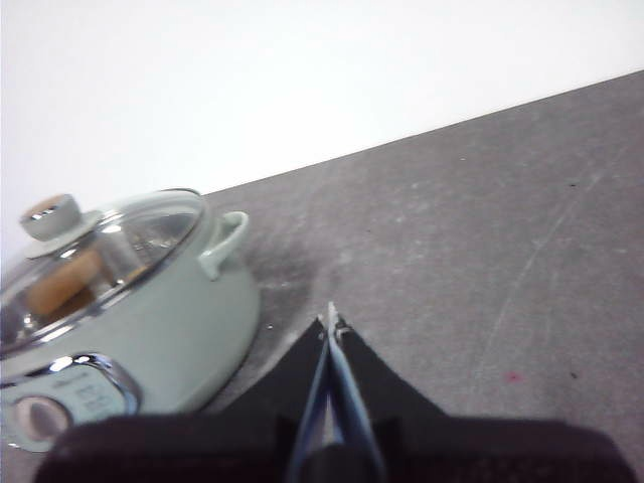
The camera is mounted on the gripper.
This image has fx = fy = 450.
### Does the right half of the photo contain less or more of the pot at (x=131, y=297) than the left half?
Less

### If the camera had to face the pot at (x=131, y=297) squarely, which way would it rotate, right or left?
Left

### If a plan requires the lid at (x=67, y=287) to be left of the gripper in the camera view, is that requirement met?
Yes

